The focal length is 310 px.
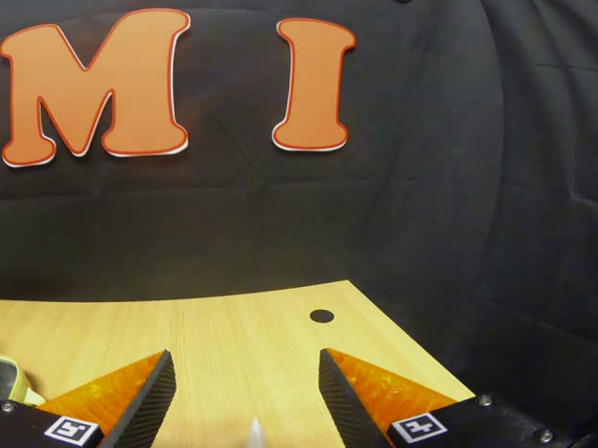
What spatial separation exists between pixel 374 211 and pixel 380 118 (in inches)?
9.44

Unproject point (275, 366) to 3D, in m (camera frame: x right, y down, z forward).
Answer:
(-0.030, 0.275, 0.470)

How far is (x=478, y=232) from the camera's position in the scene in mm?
691

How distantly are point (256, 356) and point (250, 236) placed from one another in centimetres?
27.1

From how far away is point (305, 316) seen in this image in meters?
0.62

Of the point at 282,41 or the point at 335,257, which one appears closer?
the point at 282,41

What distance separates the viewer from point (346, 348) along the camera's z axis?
526 mm

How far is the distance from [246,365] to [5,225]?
0.58 meters

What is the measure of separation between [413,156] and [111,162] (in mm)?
655

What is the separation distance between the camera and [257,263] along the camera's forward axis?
0.66 meters

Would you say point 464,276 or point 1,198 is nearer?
point 1,198

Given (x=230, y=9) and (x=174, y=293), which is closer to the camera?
(x=230, y=9)

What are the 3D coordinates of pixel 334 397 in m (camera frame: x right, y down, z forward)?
(0.020, 0.089, 0.120)

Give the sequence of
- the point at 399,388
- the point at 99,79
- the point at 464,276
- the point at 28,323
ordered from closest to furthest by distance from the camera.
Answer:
the point at 399,388
the point at 99,79
the point at 28,323
the point at 464,276

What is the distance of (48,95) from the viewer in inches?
13.64

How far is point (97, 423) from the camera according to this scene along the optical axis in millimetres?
63

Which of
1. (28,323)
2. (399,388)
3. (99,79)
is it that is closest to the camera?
(399,388)

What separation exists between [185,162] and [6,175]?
14.49 inches

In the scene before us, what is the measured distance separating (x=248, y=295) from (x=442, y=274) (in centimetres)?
51.6

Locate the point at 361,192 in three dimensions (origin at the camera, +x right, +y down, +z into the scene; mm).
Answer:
(143, -80, 674)

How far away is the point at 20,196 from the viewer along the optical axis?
0.40 metres

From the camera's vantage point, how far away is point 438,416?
7.3cm

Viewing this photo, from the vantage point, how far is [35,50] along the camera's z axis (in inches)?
11.59
